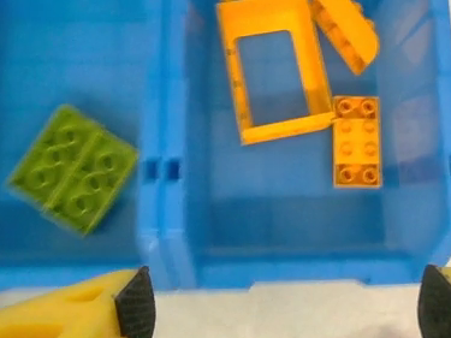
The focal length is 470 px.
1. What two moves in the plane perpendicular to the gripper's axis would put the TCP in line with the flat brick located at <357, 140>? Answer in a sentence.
Move 2.1 in right and 3.5 in down.
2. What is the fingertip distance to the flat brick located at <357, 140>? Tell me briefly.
My estimate: 9.6 in.
